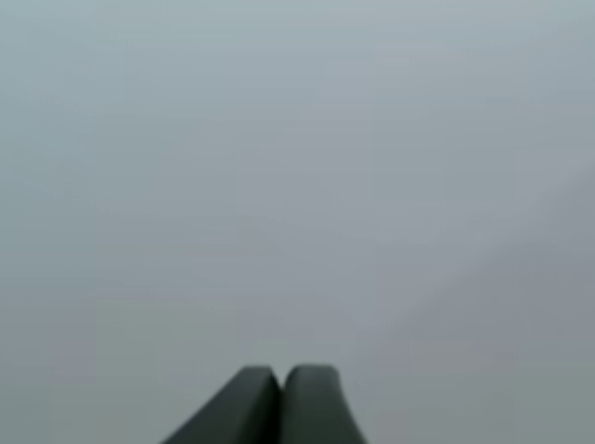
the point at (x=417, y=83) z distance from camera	0.44 metres.
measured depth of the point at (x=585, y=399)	0.46 metres.
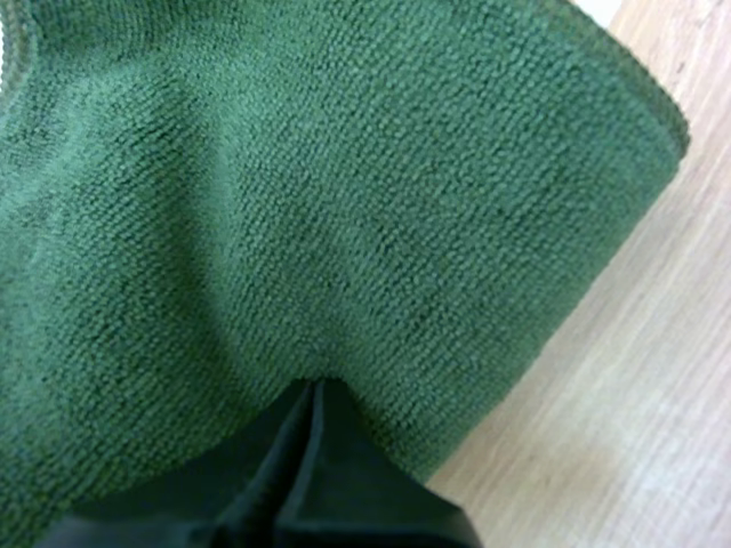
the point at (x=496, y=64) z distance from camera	0.09 metres.
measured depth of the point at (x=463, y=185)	0.09 metres.
